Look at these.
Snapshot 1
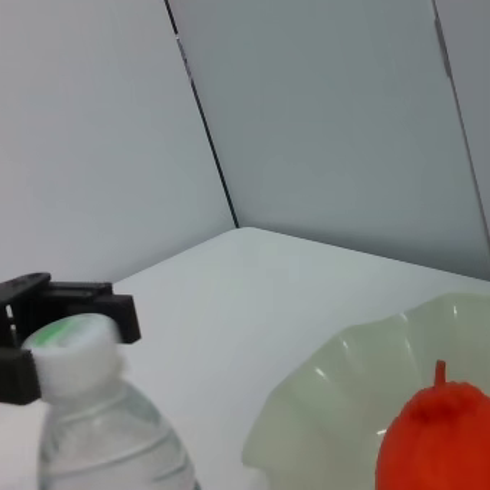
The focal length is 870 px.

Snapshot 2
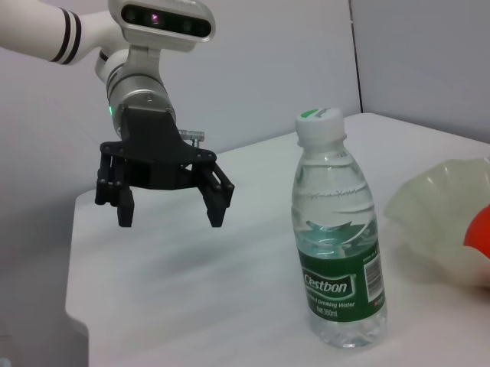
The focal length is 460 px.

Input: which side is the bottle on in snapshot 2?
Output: right
